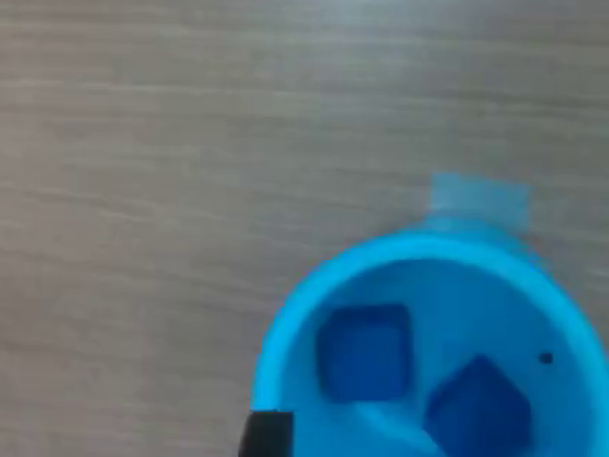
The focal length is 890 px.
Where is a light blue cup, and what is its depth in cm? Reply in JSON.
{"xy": [478, 295], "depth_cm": 30.9}
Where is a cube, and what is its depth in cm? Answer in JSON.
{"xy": [364, 342], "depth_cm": 29.6}
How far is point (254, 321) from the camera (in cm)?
32.7
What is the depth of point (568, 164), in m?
0.303
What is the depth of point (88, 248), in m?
0.335
